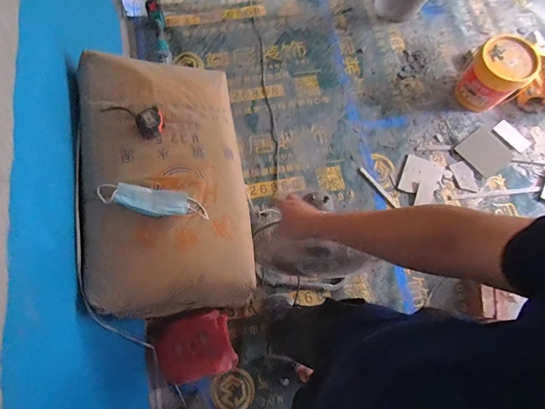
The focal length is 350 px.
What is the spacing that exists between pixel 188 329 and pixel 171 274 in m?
0.541

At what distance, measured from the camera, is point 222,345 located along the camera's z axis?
4.091 ft

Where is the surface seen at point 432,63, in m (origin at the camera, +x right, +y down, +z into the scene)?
(0.802, -0.716, 1.878)

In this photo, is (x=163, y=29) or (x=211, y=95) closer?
(x=211, y=95)

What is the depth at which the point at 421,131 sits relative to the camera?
1.735 m

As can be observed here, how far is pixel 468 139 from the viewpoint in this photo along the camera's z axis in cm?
166.2

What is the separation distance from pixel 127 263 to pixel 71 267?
11.3cm

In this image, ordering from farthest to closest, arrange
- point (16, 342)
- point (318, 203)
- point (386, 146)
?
point (386, 146)
point (318, 203)
point (16, 342)

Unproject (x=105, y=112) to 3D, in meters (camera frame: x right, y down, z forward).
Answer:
(-0.418, -0.229, 0.848)

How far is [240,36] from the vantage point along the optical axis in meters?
1.846

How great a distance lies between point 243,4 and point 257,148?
2.669ft

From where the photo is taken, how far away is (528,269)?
0.382 metres

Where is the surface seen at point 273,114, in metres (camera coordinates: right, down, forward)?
(-0.004, -0.426, 1.686)

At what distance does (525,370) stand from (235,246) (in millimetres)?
586

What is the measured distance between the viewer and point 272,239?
1.090m

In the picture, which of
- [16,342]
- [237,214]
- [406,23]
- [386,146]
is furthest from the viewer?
[406,23]

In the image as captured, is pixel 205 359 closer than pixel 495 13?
Yes

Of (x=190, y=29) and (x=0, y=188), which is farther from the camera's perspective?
(x=190, y=29)

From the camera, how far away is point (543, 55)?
1.732 metres

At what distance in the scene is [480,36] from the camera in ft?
6.215

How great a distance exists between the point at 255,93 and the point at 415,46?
84.2 centimetres

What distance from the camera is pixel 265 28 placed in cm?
183.7

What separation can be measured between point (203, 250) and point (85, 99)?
1.592ft
